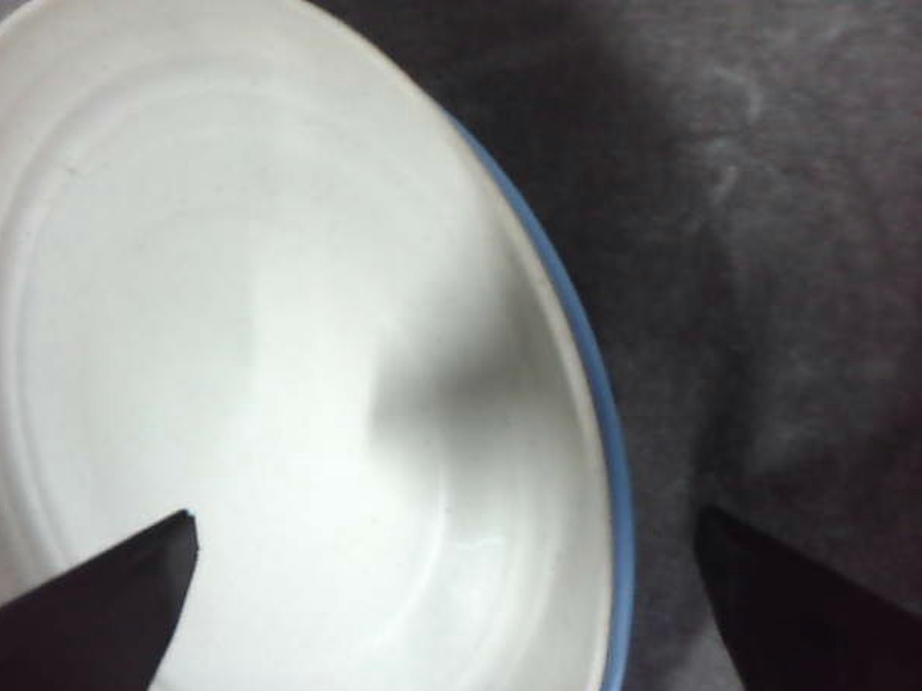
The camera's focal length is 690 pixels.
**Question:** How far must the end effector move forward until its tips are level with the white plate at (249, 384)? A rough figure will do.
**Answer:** About 5 centimeters.

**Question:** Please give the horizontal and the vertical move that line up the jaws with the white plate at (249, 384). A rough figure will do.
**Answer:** Left by 5 centimeters; up by 1 centimeter.

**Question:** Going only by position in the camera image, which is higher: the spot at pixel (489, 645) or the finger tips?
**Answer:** In the camera image, the finger tips appear higher than the spot at pixel (489, 645).

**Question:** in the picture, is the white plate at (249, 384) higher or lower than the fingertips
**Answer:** The white plate at (249, 384) is higher in the picture.

